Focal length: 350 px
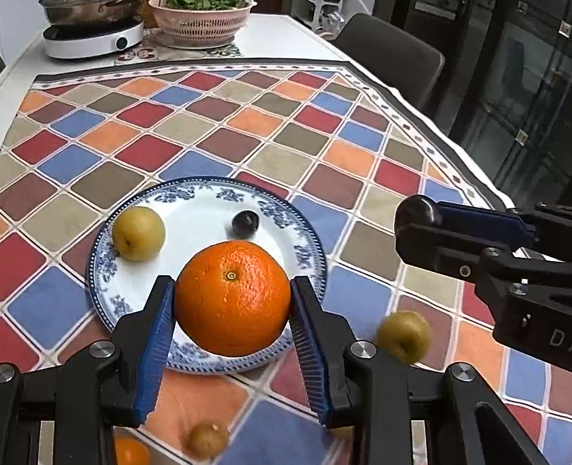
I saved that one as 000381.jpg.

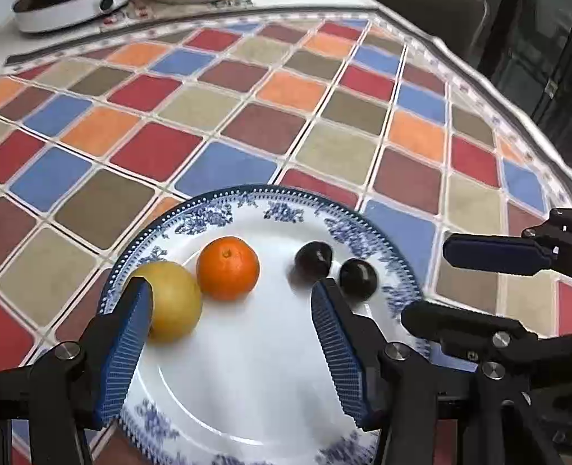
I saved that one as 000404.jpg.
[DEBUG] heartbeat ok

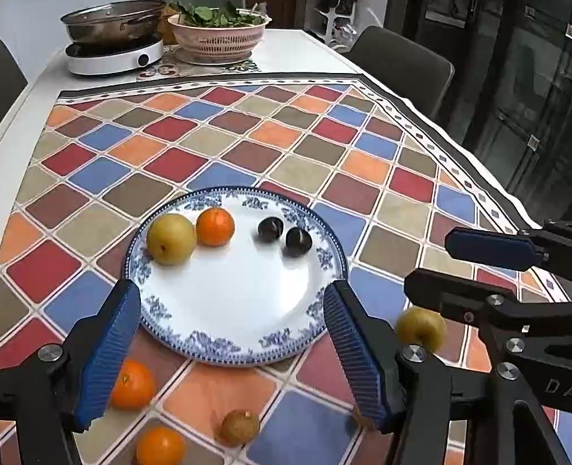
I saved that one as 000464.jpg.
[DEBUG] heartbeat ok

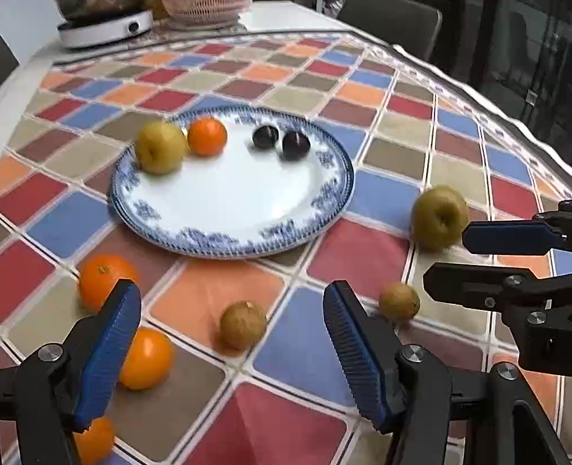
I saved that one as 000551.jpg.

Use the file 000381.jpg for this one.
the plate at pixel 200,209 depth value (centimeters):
35
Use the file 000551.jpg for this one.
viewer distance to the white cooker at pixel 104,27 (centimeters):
58
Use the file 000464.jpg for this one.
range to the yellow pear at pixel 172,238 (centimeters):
30
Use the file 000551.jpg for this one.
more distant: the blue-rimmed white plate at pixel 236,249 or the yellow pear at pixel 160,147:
yellow pear
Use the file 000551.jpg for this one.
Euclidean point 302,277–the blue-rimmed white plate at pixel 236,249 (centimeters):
5
